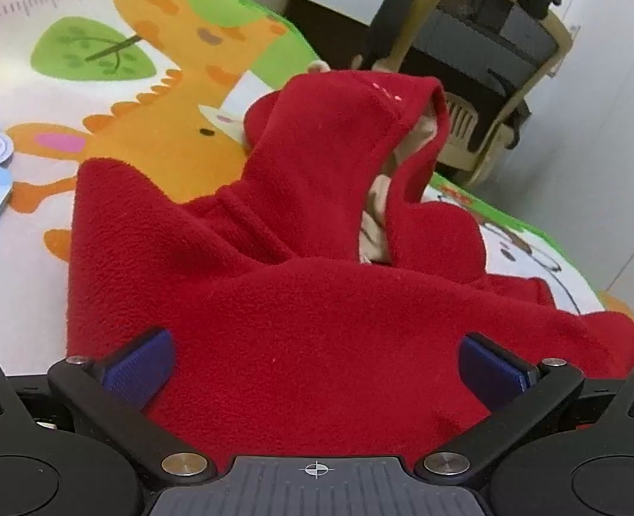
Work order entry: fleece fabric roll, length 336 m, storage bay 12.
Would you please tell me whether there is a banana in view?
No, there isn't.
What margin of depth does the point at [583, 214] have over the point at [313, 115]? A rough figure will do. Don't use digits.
seven hundred seventy-five millimetres
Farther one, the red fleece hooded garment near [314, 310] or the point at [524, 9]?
the point at [524, 9]
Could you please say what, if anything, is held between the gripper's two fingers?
Nothing is clearly gripped; the fingers are open.
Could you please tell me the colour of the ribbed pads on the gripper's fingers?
The ribbed pads on the gripper's fingers are blue.
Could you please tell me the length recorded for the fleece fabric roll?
336 m
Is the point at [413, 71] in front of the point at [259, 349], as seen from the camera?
no
